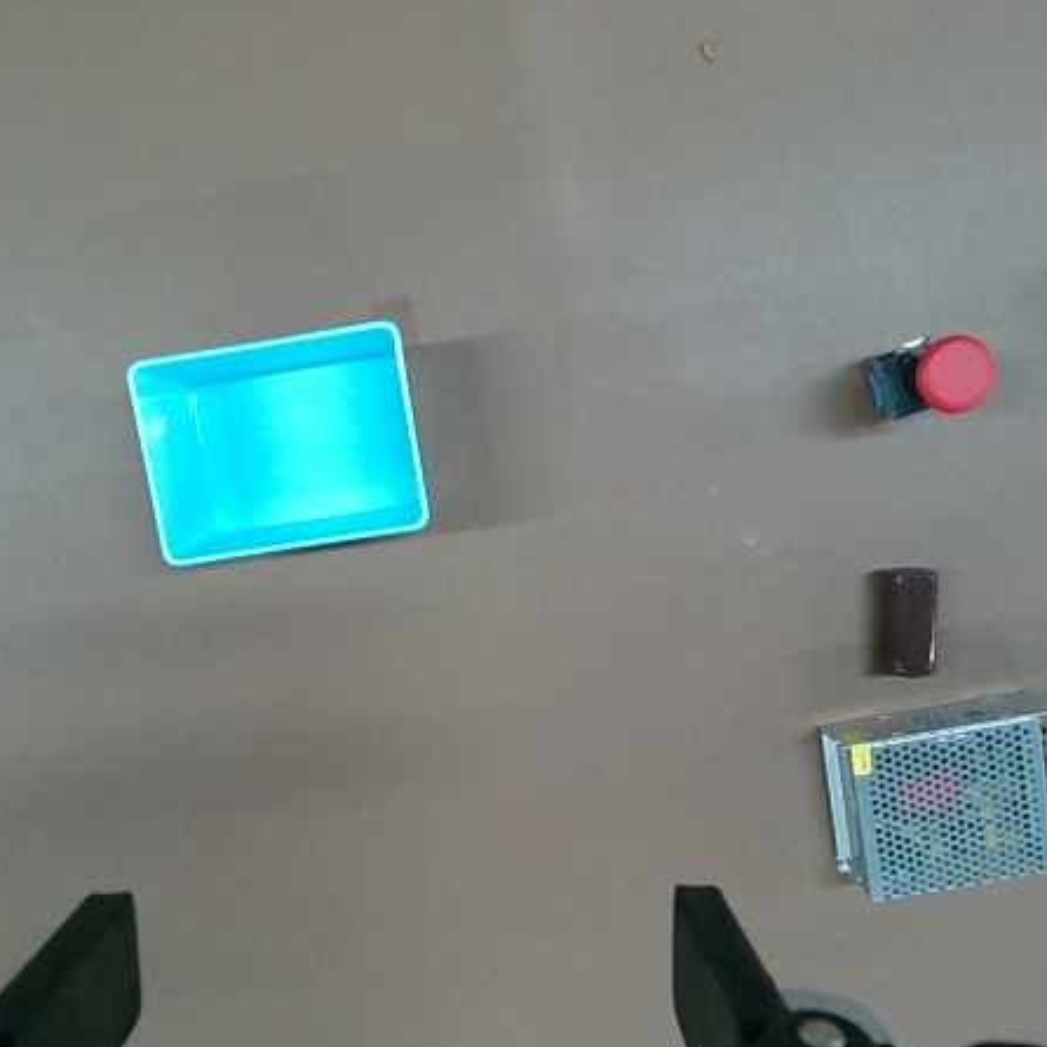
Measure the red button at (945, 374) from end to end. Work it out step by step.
Real span ≈ 4.0 cm
Opposite edges: (916, 374), (996, 374)
Span in the image = 996 − 916 = 80 px
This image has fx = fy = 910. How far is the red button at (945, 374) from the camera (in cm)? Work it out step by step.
Depth = focal length × real span ÷ span in the image = 910 × 4.0 ÷ 80 = 45.5 cm
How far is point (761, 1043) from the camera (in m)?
0.106
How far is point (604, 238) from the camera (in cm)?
52.2
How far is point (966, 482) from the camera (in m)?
0.536
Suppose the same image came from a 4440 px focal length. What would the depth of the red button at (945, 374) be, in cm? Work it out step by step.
Depth = focal length × real span ÷ span in the image = 4440 × 4.0 ÷ 80 = 222.0 cm
